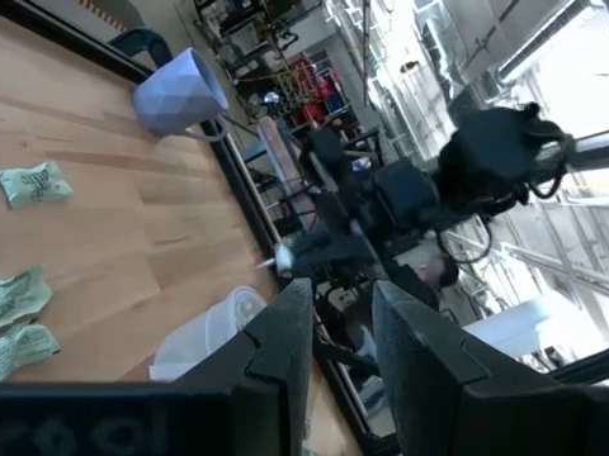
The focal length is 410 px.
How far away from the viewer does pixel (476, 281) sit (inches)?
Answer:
179.0 in
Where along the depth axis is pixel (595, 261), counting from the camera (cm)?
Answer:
349.7 cm
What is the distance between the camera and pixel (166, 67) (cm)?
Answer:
52.5 cm
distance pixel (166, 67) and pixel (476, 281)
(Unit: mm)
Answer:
4605 mm
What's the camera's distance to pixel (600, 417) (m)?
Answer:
0.035 m
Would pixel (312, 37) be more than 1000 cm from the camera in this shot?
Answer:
No
